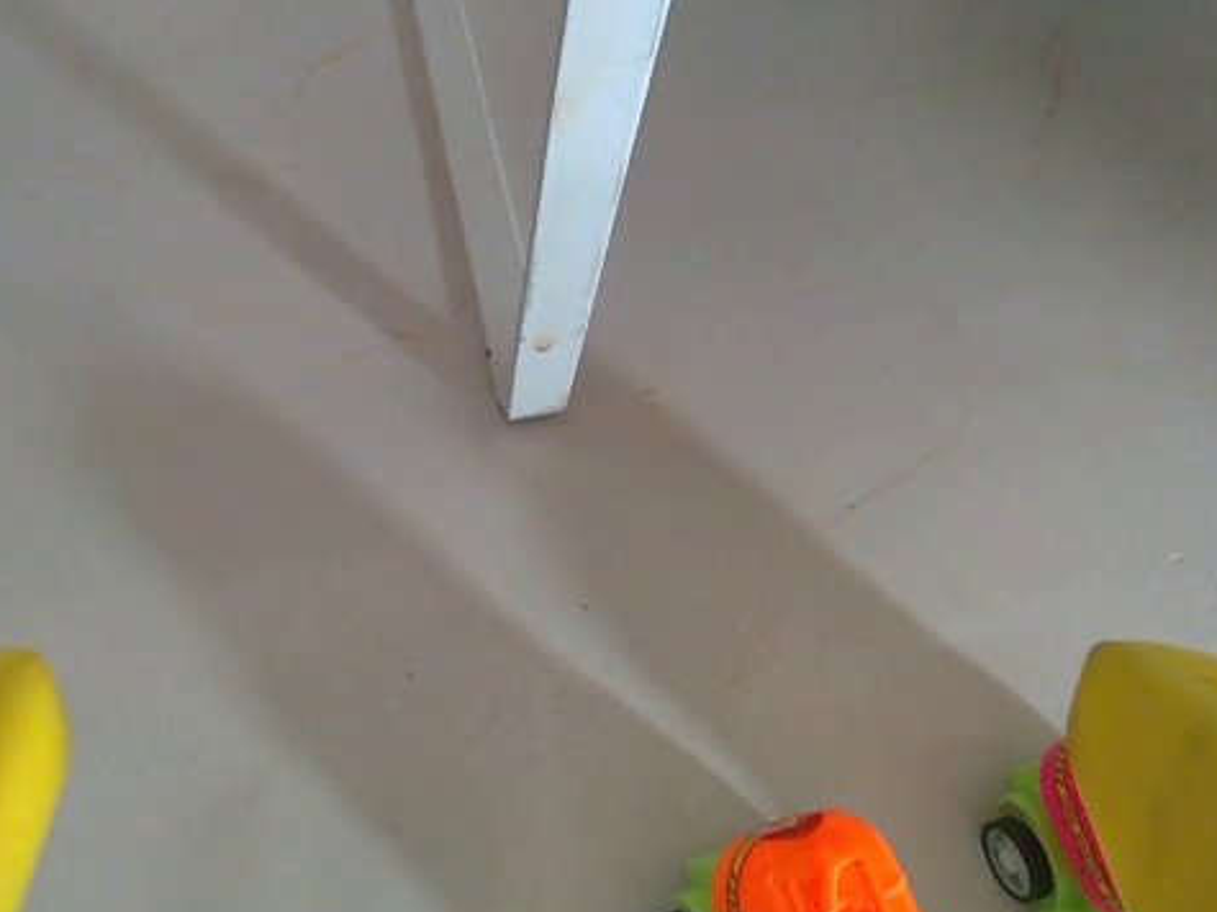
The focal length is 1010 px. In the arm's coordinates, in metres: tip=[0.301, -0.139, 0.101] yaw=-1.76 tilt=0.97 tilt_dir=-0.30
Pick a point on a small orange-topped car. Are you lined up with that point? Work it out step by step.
Small orange-topped car: at (812, 877)
Spot straight below the gripper: (487, 784)
Error right in the picture ~ 0.041 m
Error up in the picture ~ -0.014 m
Picture right, in the arm's axes = (cos(yaw), sin(yaw)) = (cos(-1.76), sin(-1.76)) = (-0.188, -0.982)
Picture up, in the arm's axes = (-sin(yaw), cos(yaw)) = (0.982, -0.188)
Move = error right * picture right + error up * picture up = 0.041 * (-0.188, -0.982) + (-0.014) * (0.982, -0.188) = (-0.021, -0.038) m
Goal = tip + move = (0.301, -0.139) + (-0.021, -0.038) = (0.280, -0.177) m
Length of the move = sqrt((-0.021)**2 + (-0.038)**2) = 0.043 m
Lined up (within 0.02 m)? 0.043 >= 0.02, so no
